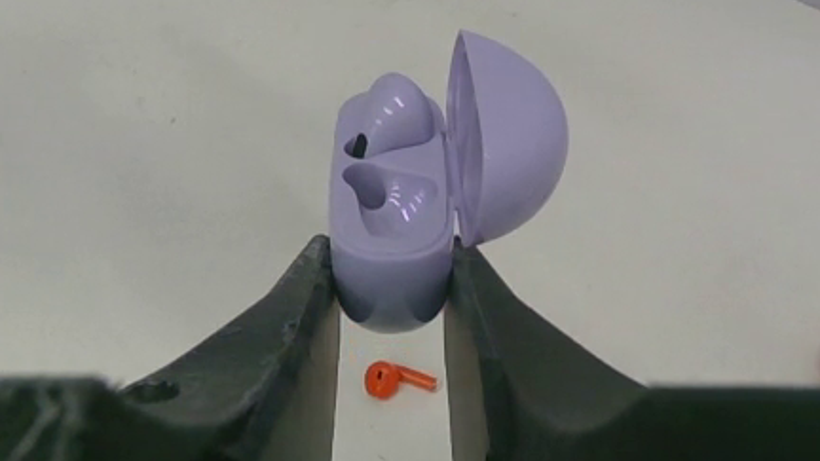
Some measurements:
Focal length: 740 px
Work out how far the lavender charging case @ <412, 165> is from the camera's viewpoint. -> It's 12.5cm away.
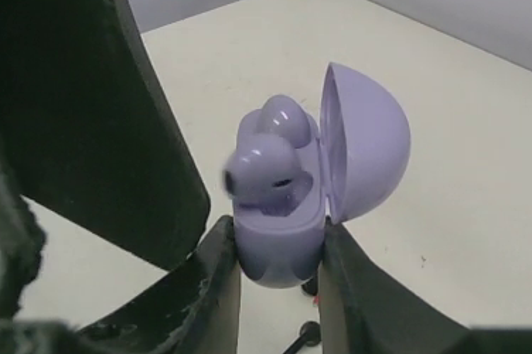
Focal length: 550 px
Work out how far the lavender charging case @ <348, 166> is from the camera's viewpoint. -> It's 10.6cm away.
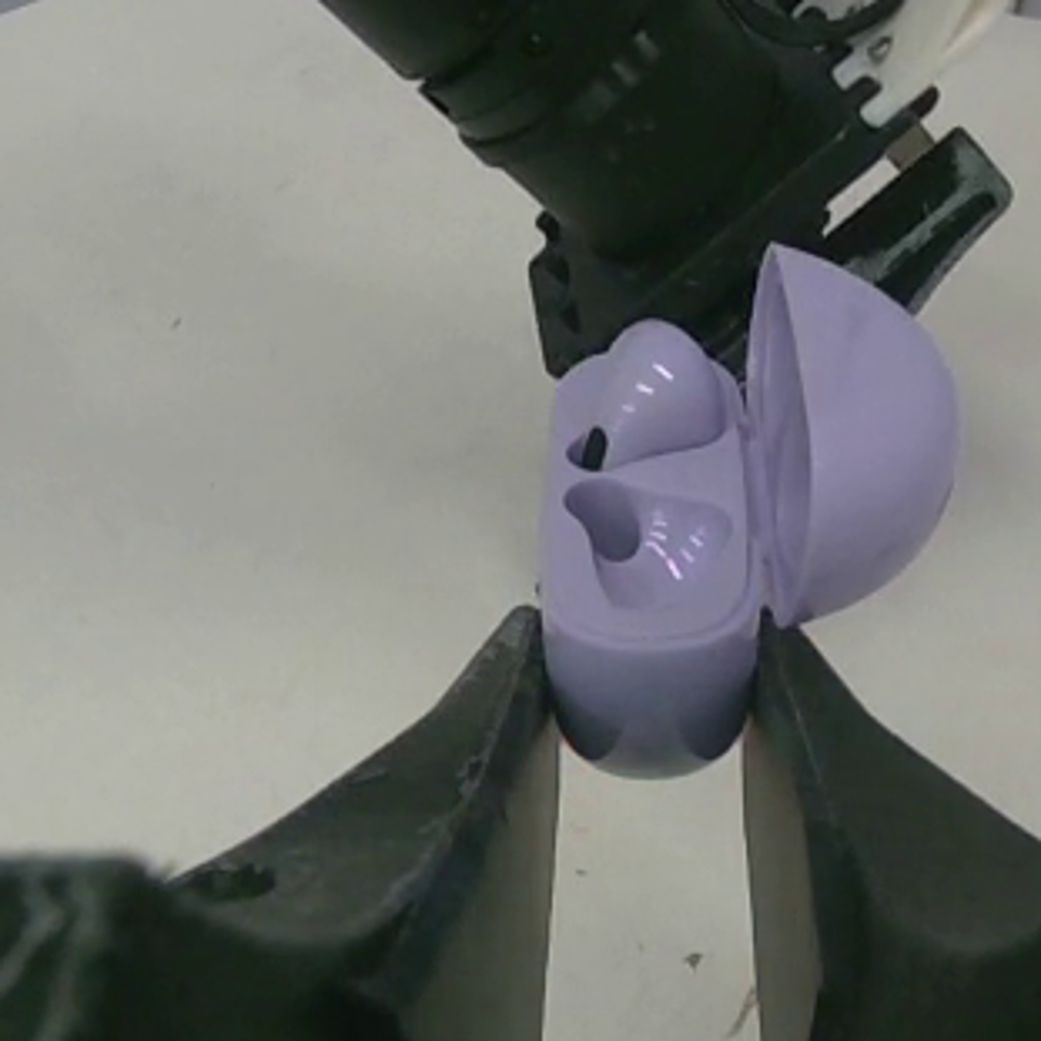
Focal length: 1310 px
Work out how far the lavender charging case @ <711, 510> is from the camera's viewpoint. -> It's 12.0cm away.
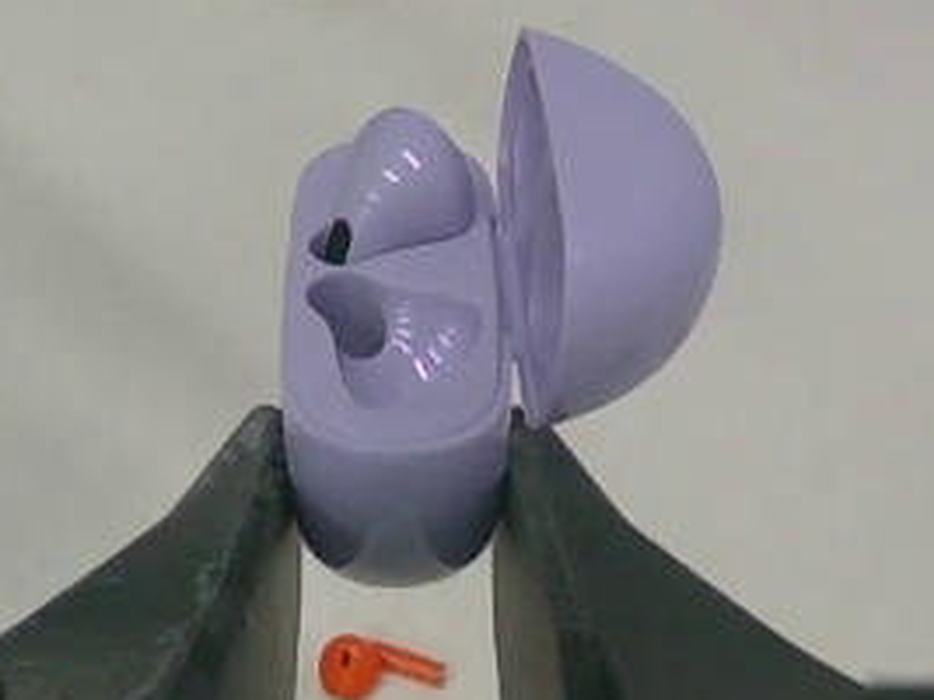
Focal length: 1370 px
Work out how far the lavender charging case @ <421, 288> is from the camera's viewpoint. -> It's 12.4cm away.
